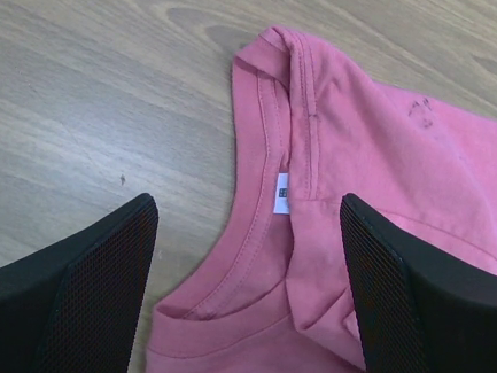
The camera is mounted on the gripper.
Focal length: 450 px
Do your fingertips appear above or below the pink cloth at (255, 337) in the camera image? above
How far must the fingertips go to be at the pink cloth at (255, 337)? 14.8 cm
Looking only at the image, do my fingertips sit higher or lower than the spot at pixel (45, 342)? higher
